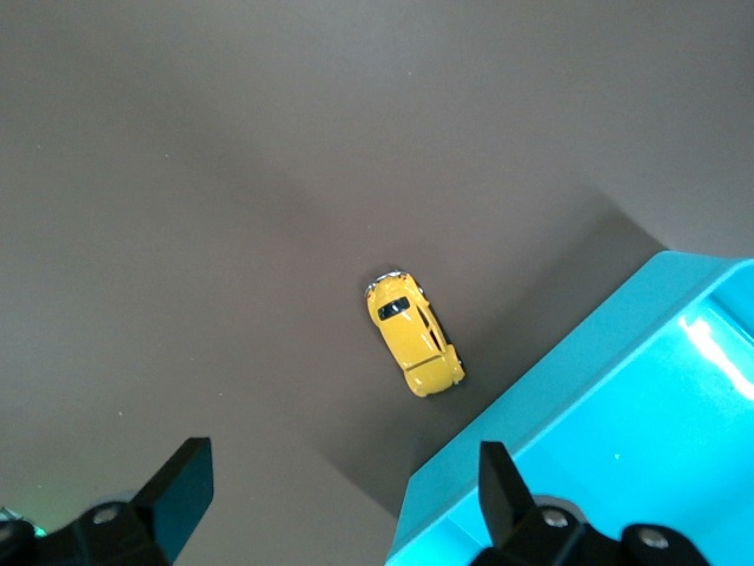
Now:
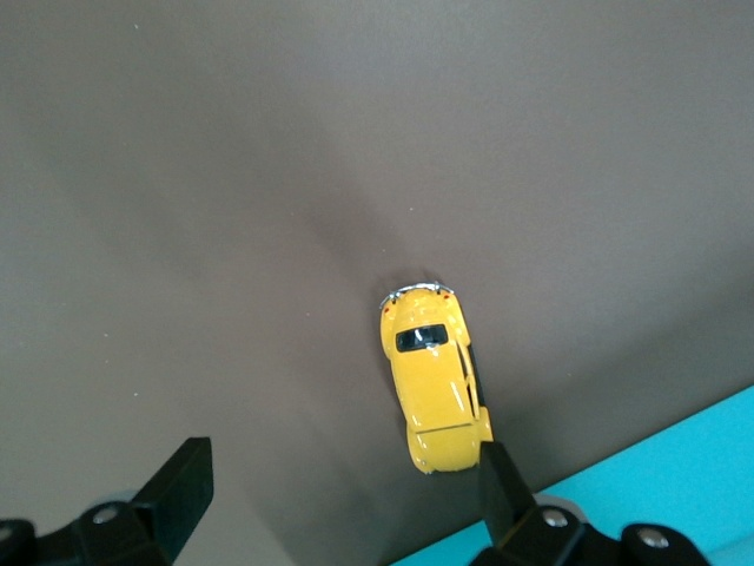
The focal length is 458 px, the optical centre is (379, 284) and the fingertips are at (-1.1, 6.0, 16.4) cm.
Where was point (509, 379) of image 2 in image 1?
[462, 321]
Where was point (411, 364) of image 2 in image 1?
[392, 327]
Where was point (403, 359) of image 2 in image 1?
[386, 324]
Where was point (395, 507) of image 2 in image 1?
[411, 427]
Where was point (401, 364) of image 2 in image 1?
[386, 328]
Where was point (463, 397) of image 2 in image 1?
[429, 340]
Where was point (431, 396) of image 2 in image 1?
[410, 344]
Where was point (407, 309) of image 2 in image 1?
[381, 292]
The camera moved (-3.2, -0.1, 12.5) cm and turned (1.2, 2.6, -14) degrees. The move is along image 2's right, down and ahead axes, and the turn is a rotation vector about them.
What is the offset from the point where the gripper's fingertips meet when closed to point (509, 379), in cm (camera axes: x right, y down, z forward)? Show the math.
Match in image 1: (462, 321)
Lens distortion: small
With the camera's turn undone = (462, 321) rotated by (-1.2, -2.6, 14) degrees = (429, 347)
Parallax in x = 429 - 509 = -80 px
Pixels from centre = 429 - 379 = 50 px
Depth = (focal length * move right - pixels from centre * move ahead) / parallax = (458 * (-3.2) - 50 * 12.5) / (-80) = (-1465.6 - 625) / (-80) = -2090.6 / (-80) = 26.1 cm
Right of the camera = (x - centre x) * depth / focal length = (509 - 379) * 26.1 / 458 = 7.4 cm
Down from the camera = (y - centre y) * depth / focal length = (379 - 284) * 26.1 / 458 = 5.4 cm
Offset = (right, down, depth) - fingertips = (7.4, 5.4, 26.1) - (-1.1, 6.0, 16.4) = (8.5, -0.6, 9.7) cm
Is that point where the fingertips would close? no
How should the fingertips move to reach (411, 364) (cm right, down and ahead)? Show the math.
Match in image 1: (392, 327)
Lens distortion: small
With the camera's turn undone = (392, 327) rotated by (-1.2, -2.6, 14) degrees = (359, 336)
Parallax in x = 359 - 411 = -52 px
Pixels from centre = 359 - 379 = -20 px
Depth = (focal length * move right - pixels from centre * move ahead) / parallax = (458 * (-3.2) - (-20) * 12.5) / (-52) = (-1465.6 - (-250)) / (-52) = -1215.6 / (-52) = 23.4 cm
Right of the camera = (x - centre x) * depth / focal length = (411 - 379) * 23.4 / 458 = 1.6 cm
Down from the camera = (y - centre y) * depth / focal length = (364 - 284) * 23.4 / 458 = 4.1 cm
Offset = (right, down, depth) - fingertips = (1.6, 4.1, 23.4) - (-1.1, 6.0, 16.4) = (2.7, -1.9, 7.0) cm
Is that point where the fingertips would close? no
